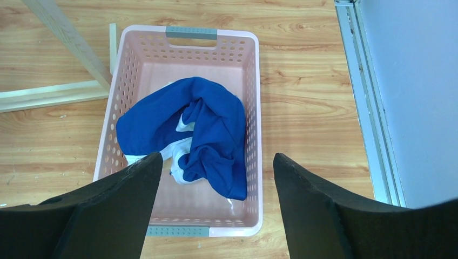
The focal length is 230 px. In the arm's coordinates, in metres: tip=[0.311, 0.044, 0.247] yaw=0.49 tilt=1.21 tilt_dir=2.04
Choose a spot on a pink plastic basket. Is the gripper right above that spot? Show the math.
Pink plastic basket: pixel (210, 33)
Spot straight below the gripper: (214, 188)
Offset right in the image ~ -0.012 m
Offset up in the image ~ 0.228 m
Image right, in the arm's axes = (cos(yaw), sin(yaw)) = (cos(0.49), sin(0.49)) = (0.882, 0.471)
Image up, in the arm's axes = (-sin(yaw), cos(yaw)) = (-0.471, 0.882)
Move = offset right * image right + offset up * image up = -0.012 * (0.882, 0.471) + 0.228 * (-0.471, 0.882) = (-0.118, 0.195) m
New position = tip + move = (0.311, 0.044) + (-0.118, 0.195) = (0.193, 0.239) m
Distance to move = sqrt((-0.118)**2 + 0.195**2) = 0.228 m
Lined up (within 0.02 m)? 0.228 >= 0.02, so no
